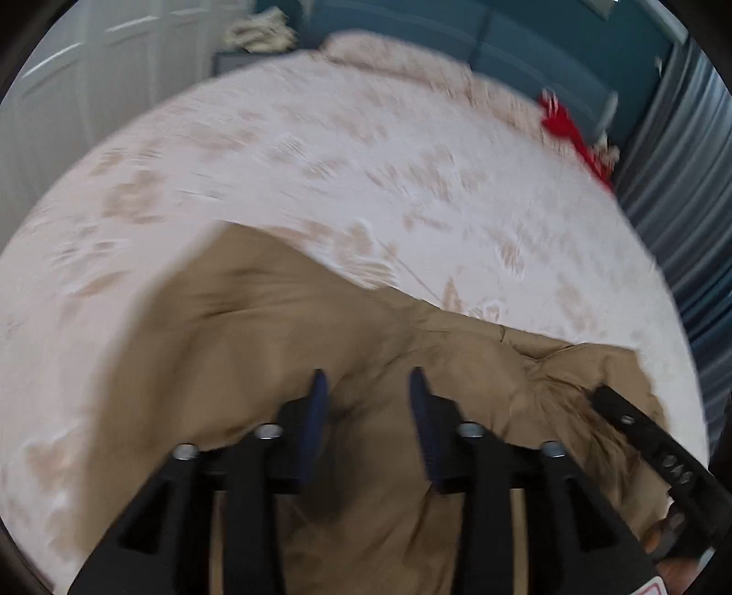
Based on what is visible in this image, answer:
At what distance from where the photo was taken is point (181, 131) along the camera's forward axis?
1.084ft

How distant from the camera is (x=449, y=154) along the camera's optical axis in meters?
0.49

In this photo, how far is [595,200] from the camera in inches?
31.28

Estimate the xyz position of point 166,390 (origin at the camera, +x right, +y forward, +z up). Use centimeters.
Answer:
(-11.4, 12.6, -4.7)

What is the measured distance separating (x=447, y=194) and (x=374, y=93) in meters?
0.52

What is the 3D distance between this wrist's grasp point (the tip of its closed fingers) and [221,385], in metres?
0.08

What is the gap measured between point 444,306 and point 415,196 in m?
0.17

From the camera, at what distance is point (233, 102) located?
432 mm

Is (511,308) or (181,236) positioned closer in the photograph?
(181,236)

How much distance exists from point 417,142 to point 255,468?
565 millimetres

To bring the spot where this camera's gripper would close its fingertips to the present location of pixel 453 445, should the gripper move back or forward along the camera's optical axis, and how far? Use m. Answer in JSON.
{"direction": "back", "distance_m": 0.056}

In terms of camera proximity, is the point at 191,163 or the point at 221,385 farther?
the point at 191,163

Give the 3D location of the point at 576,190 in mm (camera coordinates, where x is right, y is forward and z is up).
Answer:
(729, 730, 409)

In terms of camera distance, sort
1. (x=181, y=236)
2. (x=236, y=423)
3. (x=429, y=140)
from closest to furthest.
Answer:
1. (x=236, y=423)
2. (x=181, y=236)
3. (x=429, y=140)

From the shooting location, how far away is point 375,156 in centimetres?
39.8

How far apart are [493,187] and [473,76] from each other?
3.218ft

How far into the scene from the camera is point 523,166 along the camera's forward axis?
62.0 cm

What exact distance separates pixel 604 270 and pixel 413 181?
17.87 inches

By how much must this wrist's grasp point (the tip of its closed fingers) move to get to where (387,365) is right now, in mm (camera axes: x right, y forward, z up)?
(13, 43, -1)

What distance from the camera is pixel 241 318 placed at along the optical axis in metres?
0.15

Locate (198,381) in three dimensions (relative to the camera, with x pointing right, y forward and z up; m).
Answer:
(-0.093, 0.133, -0.041)

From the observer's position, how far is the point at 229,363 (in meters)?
0.14

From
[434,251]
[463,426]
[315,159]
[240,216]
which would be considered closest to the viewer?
[463,426]

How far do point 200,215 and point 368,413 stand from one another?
25.2cm

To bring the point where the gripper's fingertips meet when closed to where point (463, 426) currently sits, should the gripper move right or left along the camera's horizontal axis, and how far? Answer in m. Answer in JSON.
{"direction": "right", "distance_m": 0.030}

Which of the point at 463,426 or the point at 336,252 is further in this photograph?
the point at 336,252

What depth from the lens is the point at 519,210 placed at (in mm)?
435
